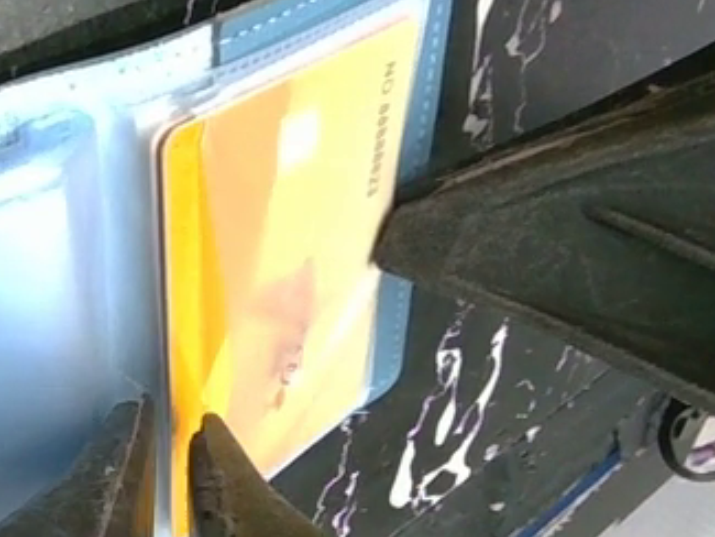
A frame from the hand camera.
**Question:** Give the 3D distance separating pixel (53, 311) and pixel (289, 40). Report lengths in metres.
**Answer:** 0.052

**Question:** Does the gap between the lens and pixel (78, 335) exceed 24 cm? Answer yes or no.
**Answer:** no

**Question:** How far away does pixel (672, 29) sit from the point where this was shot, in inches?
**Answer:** 9.9

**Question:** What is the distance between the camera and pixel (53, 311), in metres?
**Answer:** 0.125

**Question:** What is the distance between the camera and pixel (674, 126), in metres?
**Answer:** 0.163

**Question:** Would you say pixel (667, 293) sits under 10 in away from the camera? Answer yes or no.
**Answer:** yes

